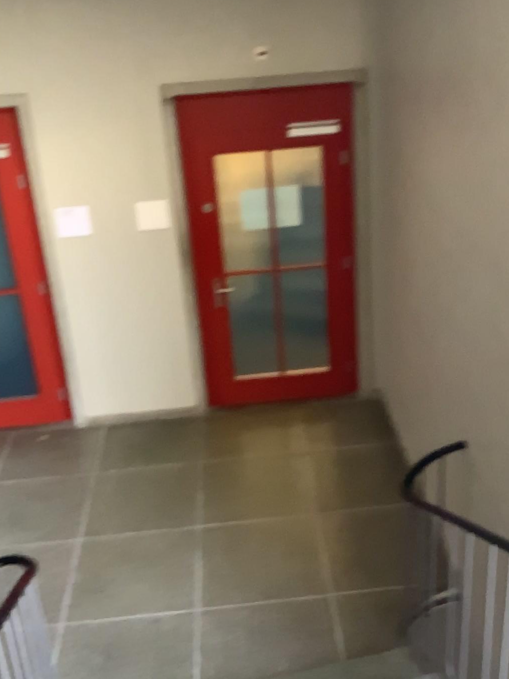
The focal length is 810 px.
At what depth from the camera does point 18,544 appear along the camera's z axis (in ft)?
16.1

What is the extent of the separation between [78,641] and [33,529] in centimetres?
101

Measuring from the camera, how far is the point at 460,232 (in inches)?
147

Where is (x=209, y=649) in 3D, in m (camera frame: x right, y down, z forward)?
(-0.22, 1.55, 4.15)

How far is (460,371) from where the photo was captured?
156 inches

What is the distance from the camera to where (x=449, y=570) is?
141 inches

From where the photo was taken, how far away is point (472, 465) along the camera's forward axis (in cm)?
393

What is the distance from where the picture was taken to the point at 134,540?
4.95 meters

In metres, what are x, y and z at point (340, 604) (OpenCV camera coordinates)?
(0.46, 1.40, 4.36)

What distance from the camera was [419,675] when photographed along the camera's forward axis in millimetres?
3788

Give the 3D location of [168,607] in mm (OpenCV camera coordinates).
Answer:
(-461, 1439, 4446)

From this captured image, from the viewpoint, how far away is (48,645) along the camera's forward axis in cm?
421

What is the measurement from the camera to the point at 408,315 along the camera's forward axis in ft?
16.2
